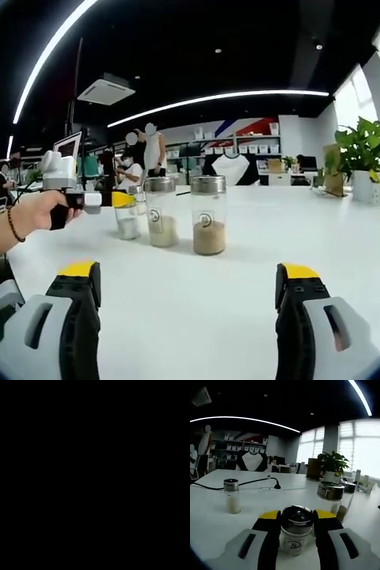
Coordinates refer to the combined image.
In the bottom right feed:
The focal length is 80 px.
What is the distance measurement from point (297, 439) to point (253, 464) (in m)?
3.661

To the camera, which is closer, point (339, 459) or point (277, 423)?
point (339, 459)

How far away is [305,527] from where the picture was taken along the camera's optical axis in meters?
0.084

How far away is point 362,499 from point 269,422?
3.665 m

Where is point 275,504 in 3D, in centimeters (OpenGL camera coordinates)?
(-3.5, -10.5, -28.8)

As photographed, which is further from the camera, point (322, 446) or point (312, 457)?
point (312, 457)

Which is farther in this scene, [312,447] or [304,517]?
[312,447]

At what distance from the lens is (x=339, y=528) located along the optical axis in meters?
0.055

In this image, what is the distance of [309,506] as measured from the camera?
0.292m

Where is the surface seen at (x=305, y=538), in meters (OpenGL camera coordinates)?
(0.025, -0.087, -0.089)

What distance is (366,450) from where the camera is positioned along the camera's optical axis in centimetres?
132.2

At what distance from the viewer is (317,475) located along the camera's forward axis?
90.9 cm

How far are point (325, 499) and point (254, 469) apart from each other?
43.82 inches

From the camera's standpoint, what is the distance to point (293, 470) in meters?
2.823

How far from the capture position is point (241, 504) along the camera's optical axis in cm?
24.2

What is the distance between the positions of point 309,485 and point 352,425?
2.574 metres

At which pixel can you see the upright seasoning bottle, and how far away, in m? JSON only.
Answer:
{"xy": [295, 534], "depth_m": 0.085}

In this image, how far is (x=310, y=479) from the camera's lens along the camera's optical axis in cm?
91.0
